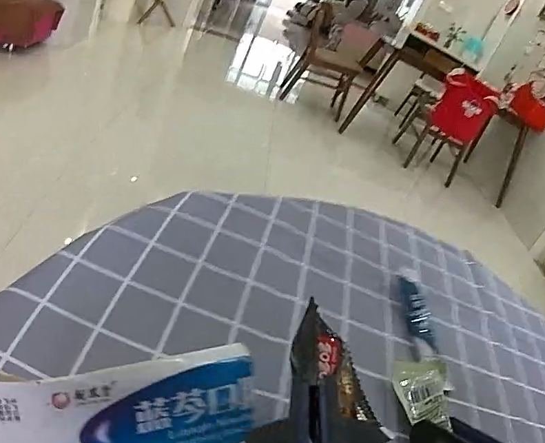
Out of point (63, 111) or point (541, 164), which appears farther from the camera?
point (541, 164)

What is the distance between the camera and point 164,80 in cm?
242.7

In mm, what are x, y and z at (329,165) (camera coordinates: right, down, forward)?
(298, -299, 2221)

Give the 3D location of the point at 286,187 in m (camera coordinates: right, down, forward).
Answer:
(0.059, -0.150, 1.838)

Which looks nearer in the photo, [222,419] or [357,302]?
[222,419]

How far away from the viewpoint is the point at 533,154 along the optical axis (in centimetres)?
261.7

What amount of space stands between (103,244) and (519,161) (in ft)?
10.522

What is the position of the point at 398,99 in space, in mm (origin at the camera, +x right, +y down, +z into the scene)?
(1156, -1175, 3757)

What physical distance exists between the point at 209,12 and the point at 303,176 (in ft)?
9.648

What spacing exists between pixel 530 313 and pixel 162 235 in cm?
33.7

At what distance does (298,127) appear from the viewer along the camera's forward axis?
2508 mm

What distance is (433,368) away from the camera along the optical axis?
0.227 m

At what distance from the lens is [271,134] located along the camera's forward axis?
228.5 cm

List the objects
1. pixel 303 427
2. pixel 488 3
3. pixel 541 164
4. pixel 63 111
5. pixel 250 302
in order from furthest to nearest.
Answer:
pixel 488 3 → pixel 541 164 → pixel 63 111 → pixel 250 302 → pixel 303 427

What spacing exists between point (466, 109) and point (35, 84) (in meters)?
2.455

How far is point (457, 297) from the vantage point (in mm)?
315

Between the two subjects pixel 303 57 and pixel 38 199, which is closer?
pixel 38 199

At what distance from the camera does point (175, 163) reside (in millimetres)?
1684

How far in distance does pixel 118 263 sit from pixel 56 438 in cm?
12.1

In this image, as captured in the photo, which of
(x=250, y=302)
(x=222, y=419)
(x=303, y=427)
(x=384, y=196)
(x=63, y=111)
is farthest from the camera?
(x=384, y=196)

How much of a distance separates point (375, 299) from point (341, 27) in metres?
4.489

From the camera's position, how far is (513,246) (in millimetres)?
2388

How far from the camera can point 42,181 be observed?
1.299 metres
